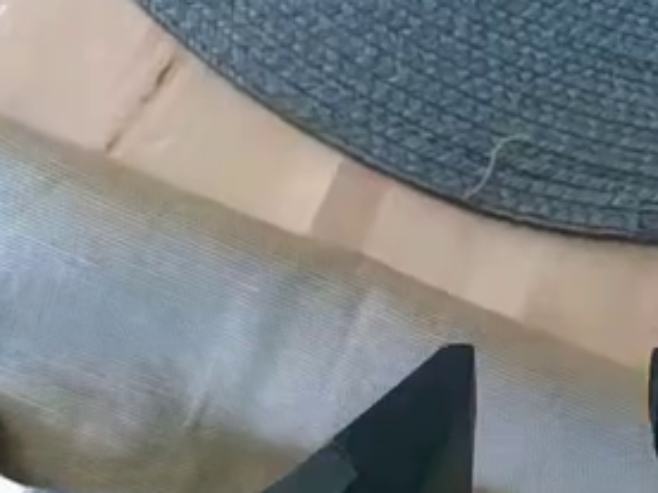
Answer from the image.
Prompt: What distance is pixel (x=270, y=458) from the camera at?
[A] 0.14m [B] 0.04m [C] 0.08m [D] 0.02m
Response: [A]

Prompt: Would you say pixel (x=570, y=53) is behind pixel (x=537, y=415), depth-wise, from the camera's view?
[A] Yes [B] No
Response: [A]

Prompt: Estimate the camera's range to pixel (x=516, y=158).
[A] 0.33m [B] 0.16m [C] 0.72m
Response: [B]

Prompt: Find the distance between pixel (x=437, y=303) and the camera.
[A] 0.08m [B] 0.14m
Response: [B]

